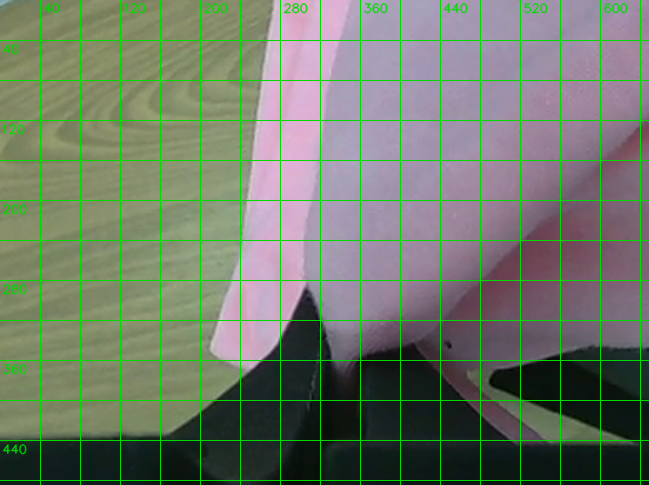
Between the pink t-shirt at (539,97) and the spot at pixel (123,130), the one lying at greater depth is the spot at pixel (123,130).
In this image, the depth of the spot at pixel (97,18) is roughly 13 inches.
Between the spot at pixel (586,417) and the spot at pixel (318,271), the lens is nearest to the spot at pixel (318,271).
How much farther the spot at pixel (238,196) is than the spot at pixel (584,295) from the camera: 8 inches.
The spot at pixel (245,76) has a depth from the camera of 12 inches.
